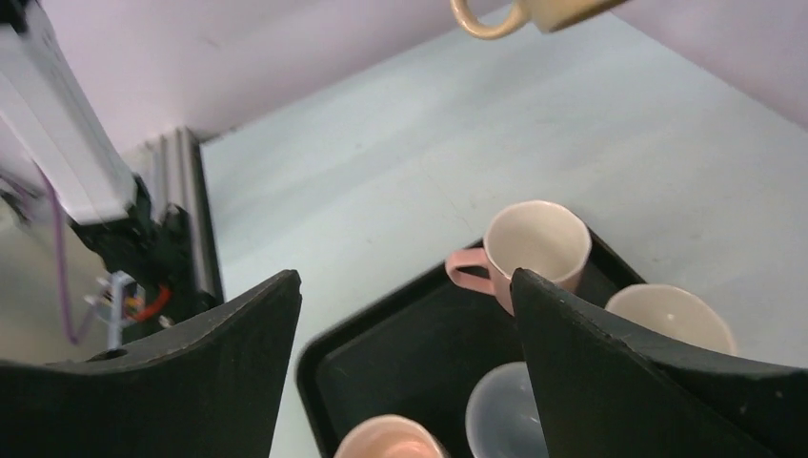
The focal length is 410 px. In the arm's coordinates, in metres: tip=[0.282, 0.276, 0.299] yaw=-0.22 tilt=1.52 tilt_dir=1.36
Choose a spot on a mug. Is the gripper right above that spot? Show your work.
Mug: at (536, 239)
Going straight down, the gripper lands at: (468, 428)
Gap right in the picture ≈ 0.083 m
Gap up in the picture ≈ 0.143 m
Picture right, in the arm's axes = (cos(yaw), sin(yaw)) = (cos(-0.22), sin(-0.22)) = (0.976, -0.218)
Picture up, in the arm's axes = (-sin(yaw), cos(yaw)) = (0.218, 0.976)
Move = gap right × picture right + gap up × picture up = 0.083 × (0.976, -0.218) + 0.143 × (0.218, 0.976) = (0.112, 0.121) m
New position = tip + move = (0.282, 0.276) + (0.112, 0.121) = (0.394, 0.397) m
Length of the move = √(0.112² + 0.121²) = 0.165 m
Lined up (within 0.02 m)? 0.165 ≥ 0.02, so no
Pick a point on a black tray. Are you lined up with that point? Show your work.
Black tray: at (402, 360)
Going straight down, the gripper lands at: (468, 428)
Gap right in the picture ≈ -0.061 m
Gap up in the picture ≈ 0.067 m
Picture right, in the arm's axes = (cos(yaw), sin(yaw)) = (cos(-0.22), sin(-0.22)) = (0.976, -0.218)
Picture up, in the arm's axes = (-sin(yaw), cos(yaw)) = (0.218, 0.976)
Move = gap right × picture right + gap up × picture up = -0.061 × (0.976, -0.218) + 0.067 × (0.218, 0.976) = (-0.045, 0.079) m
New position = tip + move = (0.282, 0.276) + (-0.045, 0.079) = (0.237, 0.355) m
Length of the move = √((-0.045)² + 0.079²) = 0.091 m
Lined up (within 0.02 m)? 0.091 ≥ 0.02, so no
